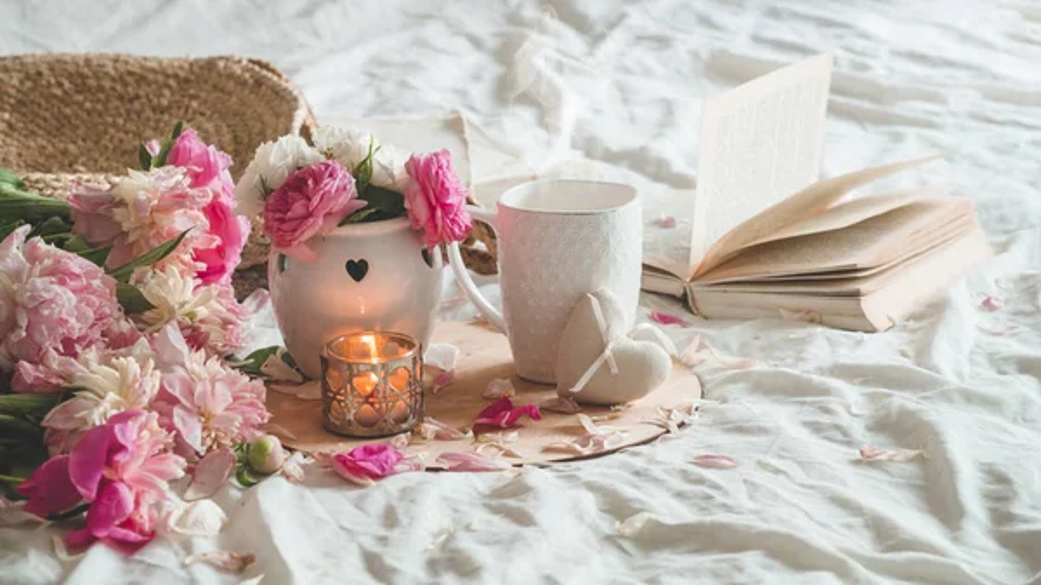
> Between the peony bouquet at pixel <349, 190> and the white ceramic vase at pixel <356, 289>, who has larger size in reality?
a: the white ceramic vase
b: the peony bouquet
b
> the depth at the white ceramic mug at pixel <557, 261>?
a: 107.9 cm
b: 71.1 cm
a
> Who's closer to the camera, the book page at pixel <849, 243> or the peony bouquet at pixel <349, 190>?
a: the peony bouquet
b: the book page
a
